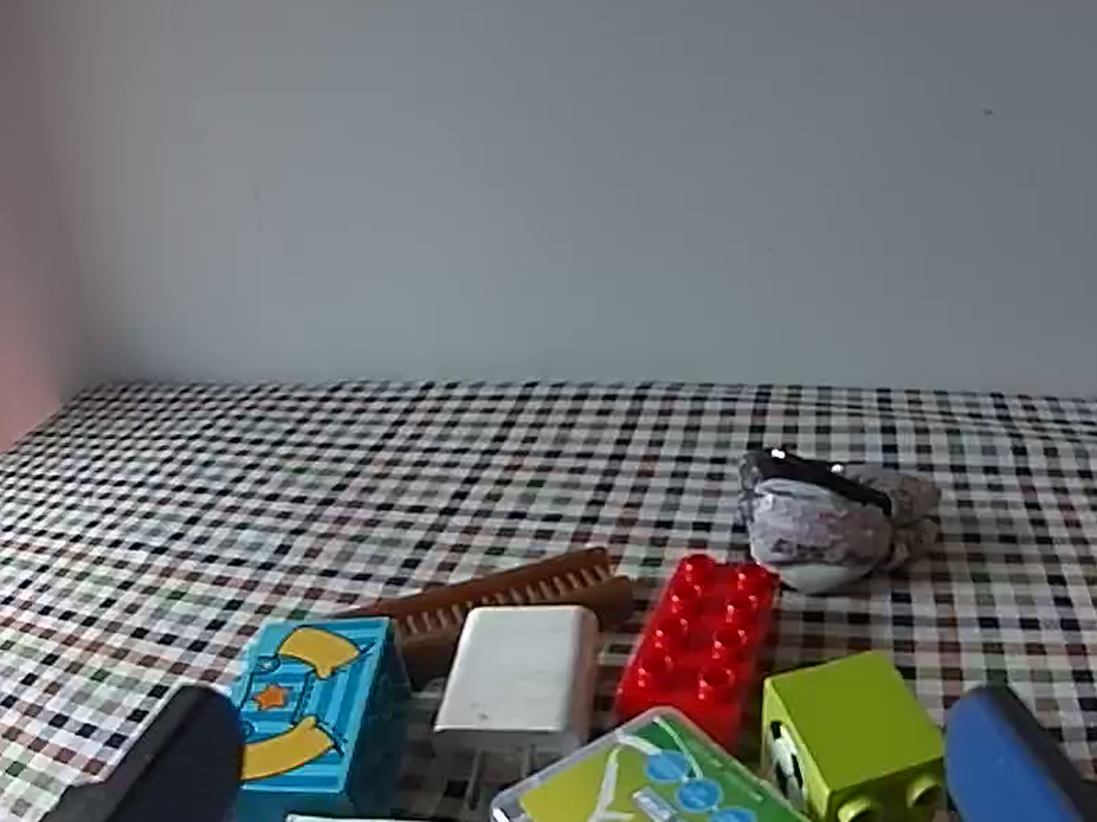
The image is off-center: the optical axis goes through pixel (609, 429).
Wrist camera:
Prompt: Using the camera axes x right, y up, z backward, what are the x, y, z coordinates of the brown comb in centimetres?
Response: (-0.1, -4.1, -26.2)

